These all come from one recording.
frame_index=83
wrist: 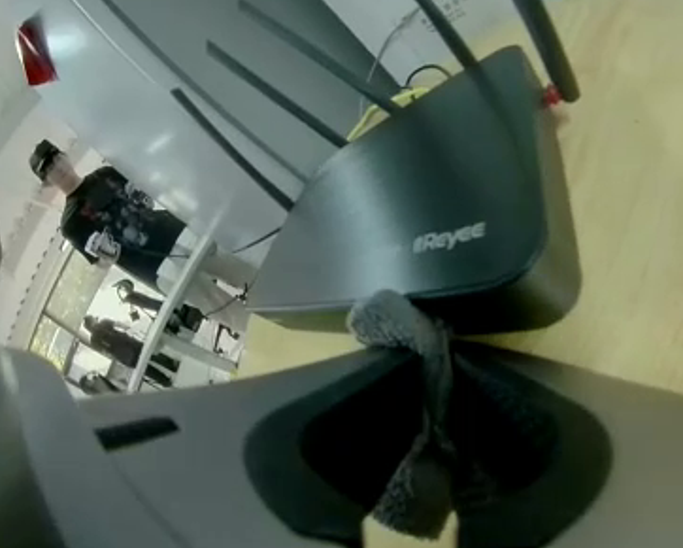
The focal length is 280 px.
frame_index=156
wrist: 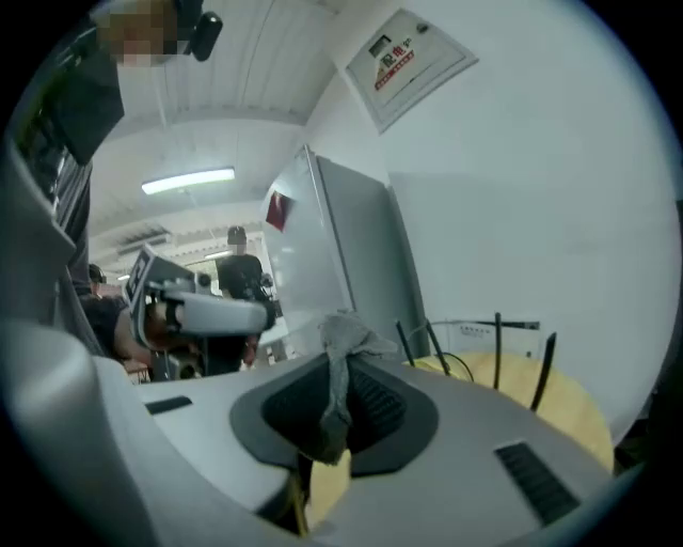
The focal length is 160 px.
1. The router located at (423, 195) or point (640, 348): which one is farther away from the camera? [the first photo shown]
router located at (423, 195)
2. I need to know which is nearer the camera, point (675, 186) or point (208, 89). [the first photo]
point (675, 186)
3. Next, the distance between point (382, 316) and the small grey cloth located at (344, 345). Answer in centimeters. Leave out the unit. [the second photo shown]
57
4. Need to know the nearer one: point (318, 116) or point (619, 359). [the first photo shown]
point (619, 359)
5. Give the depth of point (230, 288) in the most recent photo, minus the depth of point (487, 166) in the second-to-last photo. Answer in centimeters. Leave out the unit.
132
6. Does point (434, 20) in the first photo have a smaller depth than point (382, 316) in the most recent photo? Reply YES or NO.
YES.
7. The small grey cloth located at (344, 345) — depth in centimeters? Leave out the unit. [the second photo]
10
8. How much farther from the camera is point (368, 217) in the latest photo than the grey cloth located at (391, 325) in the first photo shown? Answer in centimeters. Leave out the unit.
57
